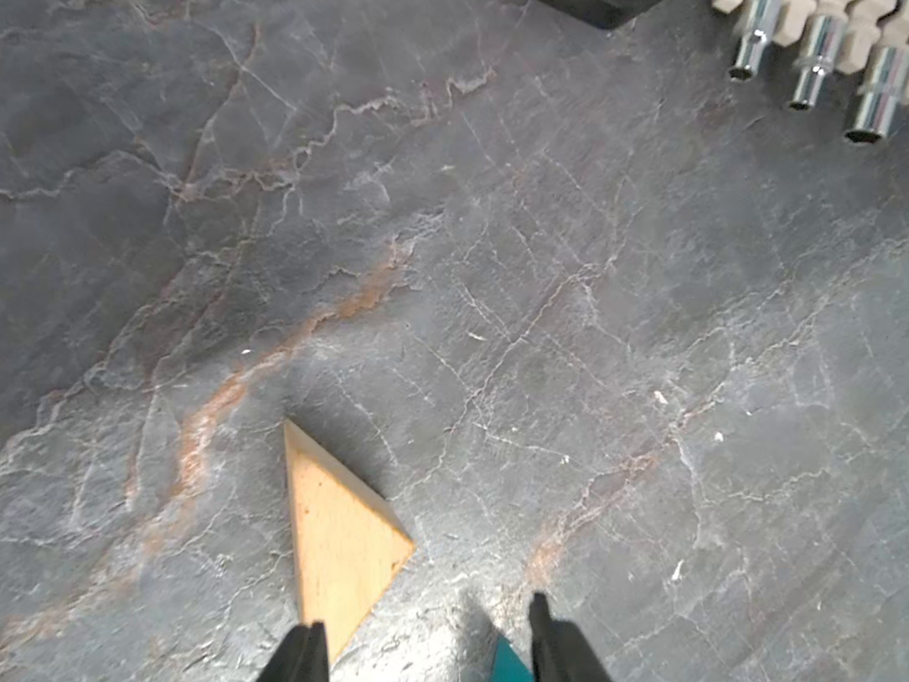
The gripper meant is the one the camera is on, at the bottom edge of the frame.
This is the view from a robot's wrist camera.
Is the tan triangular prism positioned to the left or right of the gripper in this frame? left
